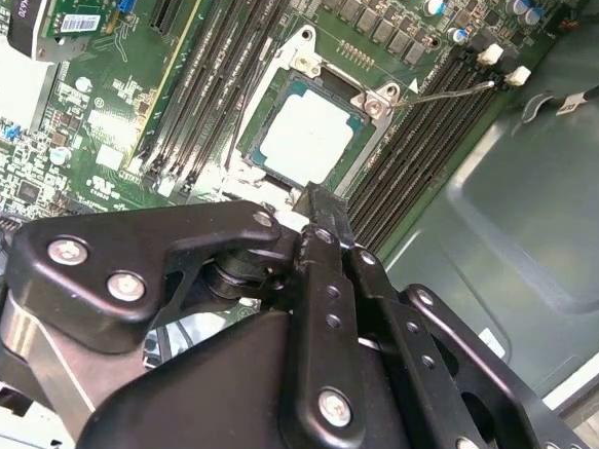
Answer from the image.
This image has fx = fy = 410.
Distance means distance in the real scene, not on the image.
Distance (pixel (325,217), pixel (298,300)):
2.3 inches
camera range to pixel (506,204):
8.3 inches
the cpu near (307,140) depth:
9.2 inches
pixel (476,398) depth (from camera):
3.9 inches
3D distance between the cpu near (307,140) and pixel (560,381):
6.5 inches
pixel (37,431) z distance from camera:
9.0 inches
